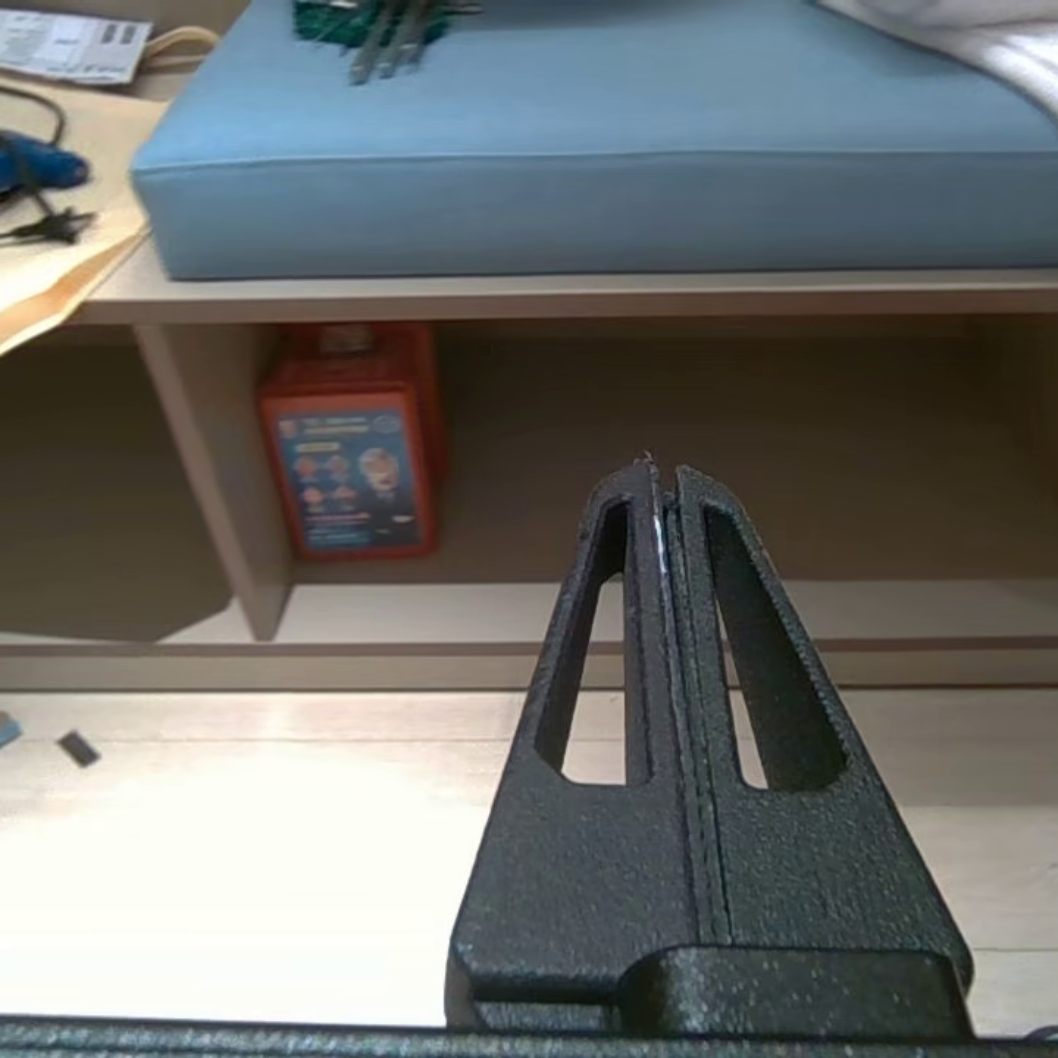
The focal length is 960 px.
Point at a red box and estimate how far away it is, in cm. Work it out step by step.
Location: (343, 416)
Edge pixels: (270, 463), (425, 448)
Size in pixels = √((425 - 270)² + (463 - 448)²) = 156 px
Real size ≈ 14.1 cm
Depth = focal length · real size / size in pixels = 960 · 14.1 / 156 = 86.8 cm
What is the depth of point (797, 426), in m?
1.07
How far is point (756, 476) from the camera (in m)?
1.01
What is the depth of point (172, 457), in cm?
103.7
